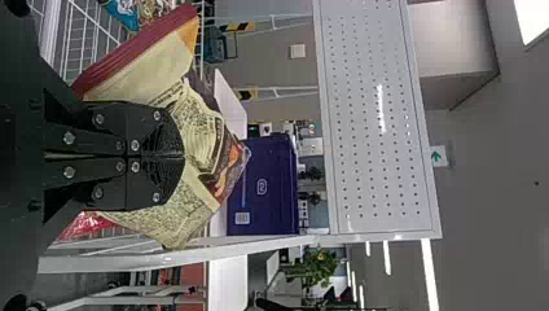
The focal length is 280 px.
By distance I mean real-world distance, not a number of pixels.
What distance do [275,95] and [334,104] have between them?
193.3 cm

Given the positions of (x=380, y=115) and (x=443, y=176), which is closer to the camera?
(x=380, y=115)

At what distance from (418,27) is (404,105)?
220.7cm

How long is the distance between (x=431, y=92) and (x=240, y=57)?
1735mm

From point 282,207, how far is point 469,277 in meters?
2.439

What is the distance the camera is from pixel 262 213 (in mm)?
1337

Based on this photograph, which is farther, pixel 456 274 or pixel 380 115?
pixel 456 274

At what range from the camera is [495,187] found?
7.409 feet

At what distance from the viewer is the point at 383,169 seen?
51.2cm

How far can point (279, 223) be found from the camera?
1.302 m

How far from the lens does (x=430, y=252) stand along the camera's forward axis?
11.424ft

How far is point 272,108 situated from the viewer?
2.640 m

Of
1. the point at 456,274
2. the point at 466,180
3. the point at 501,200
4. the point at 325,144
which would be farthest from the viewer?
the point at 456,274

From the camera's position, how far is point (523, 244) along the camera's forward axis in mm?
1973

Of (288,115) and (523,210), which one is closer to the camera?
(523,210)

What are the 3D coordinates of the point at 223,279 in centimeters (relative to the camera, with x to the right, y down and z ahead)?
(-25.5, 57.4, 128.8)

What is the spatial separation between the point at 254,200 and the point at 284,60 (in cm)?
150.0

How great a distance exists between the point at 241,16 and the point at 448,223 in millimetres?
3019

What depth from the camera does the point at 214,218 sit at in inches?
49.19

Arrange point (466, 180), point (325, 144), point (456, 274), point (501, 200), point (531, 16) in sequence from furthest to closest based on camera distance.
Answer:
1. point (456, 274)
2. point (466, 180)
3. point (501, 200)
4. point (531, 16)
5. point (325, 144)

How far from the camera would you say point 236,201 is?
1.383 meters

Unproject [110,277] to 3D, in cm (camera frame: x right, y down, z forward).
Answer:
(-115.3, 84.8, 191.1)

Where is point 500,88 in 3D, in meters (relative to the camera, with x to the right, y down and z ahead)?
(1.701, -0.503, 2.136)
